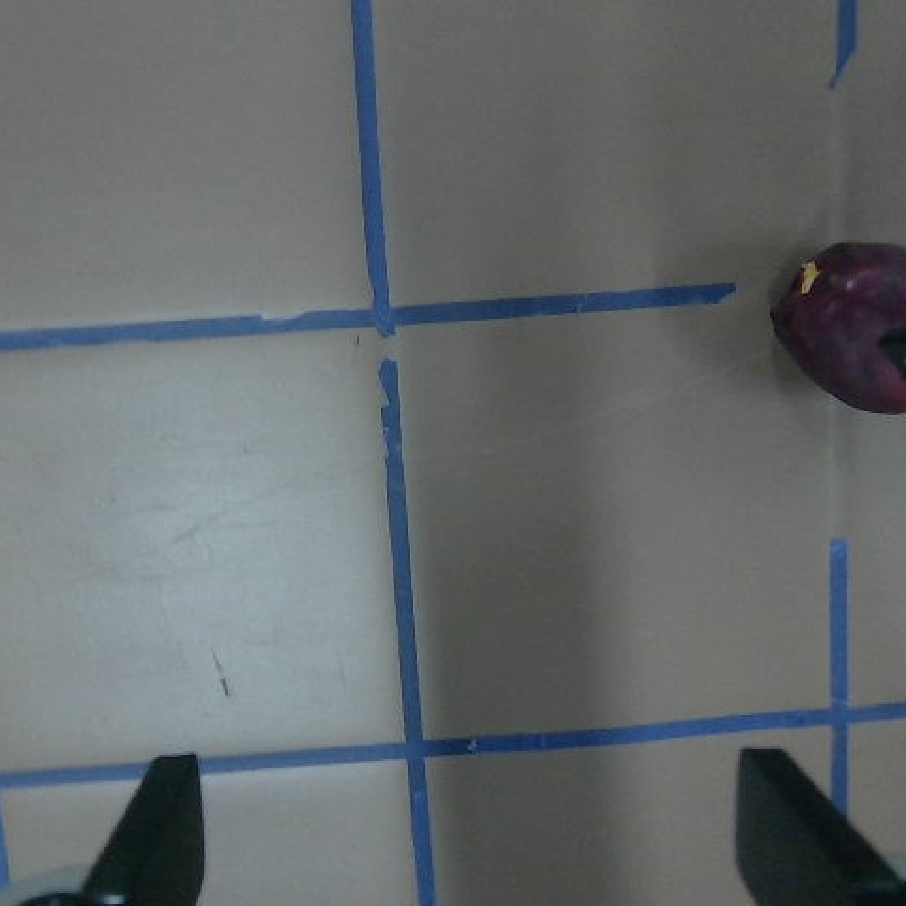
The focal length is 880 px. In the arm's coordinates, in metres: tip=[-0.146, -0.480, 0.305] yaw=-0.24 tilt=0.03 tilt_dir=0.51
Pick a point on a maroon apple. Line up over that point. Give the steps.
Maroon apple: pixel (857, 291)
Going straight down, the gripper lands at: (411, 509)
Error right in the image ~ 0.209 m
Error up in the image ~ 0.107 m
Image right, in the arm's axes = (cos(yaw), sin(yaw)) = (cos(-0.24), sin(-0.24)) = (0.971, -0.238)
Image up, in the arm's axes = (-sin(yaw), cos(yaw)) = (0.238, 0.971)
Move = error right * image right + error up * image up = 0.209 * (0.971, -0.238) + 0.107 * (0.238, 0.971) = (0.228, 0.054) m
New position = tip + move = (-0.146, -0.480) + (0.228, 0.054) = (0.082, -0.426) m
Distance to move = sqrt(0.228**2 + 0.054**2) = 0.234 m
Lined up to begin with (within 0.02 m)? 0.234 >= 0.02, so no
